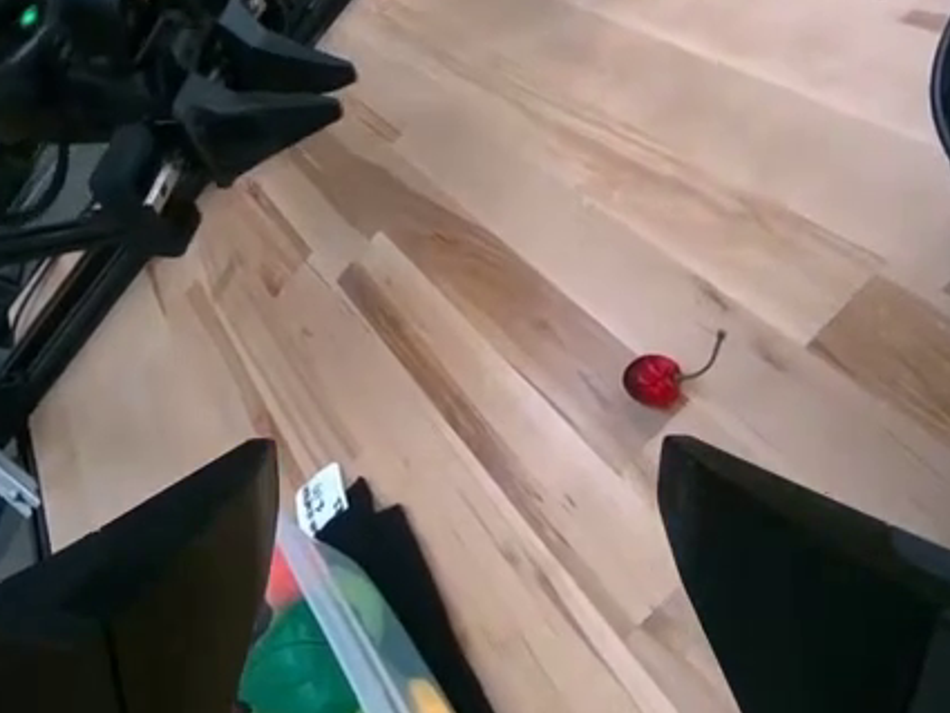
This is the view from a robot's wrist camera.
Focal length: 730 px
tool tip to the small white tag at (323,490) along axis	0.25m
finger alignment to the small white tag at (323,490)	left 0.06m and down 0.16m
